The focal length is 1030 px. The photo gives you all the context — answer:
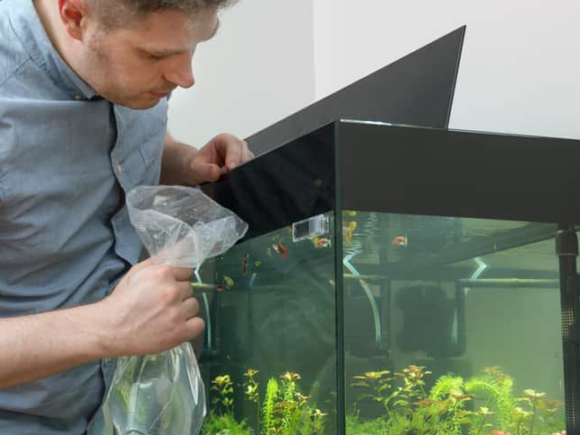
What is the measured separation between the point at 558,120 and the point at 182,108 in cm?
126

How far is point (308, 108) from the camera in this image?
86.9 inches

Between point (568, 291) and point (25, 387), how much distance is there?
0.90 metres

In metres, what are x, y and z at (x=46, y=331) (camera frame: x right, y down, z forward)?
(-0.32, 0.15, 1.34)

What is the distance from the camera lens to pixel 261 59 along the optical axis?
2.99 meters

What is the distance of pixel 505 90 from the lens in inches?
84.6

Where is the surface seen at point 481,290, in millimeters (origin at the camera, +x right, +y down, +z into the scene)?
(307, 116, 1643)

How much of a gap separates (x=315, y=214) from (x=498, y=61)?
2.55ft

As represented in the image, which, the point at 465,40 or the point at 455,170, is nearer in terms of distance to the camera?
the point at 455,170

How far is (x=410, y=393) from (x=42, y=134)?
67cm

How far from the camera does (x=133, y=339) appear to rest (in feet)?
4.45

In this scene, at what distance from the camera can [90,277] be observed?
159 cm

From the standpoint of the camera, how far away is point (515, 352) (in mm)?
1662

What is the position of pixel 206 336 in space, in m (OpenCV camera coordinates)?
(-0.16, 0.22, 1.91)

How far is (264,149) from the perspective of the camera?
2.30m

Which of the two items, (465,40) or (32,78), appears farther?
(465,40)

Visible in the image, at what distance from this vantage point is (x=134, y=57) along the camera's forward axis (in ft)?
4.80

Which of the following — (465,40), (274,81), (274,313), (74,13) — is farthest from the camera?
(274,81)

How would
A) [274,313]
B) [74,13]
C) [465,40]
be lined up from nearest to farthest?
[74,13]
[274,313]
[465,40]

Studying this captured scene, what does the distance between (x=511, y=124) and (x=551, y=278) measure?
0.50 meters

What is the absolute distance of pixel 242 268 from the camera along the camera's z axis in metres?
1.85

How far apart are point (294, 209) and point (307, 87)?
141 centimetres

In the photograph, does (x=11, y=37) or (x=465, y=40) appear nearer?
(x=11, y=37)
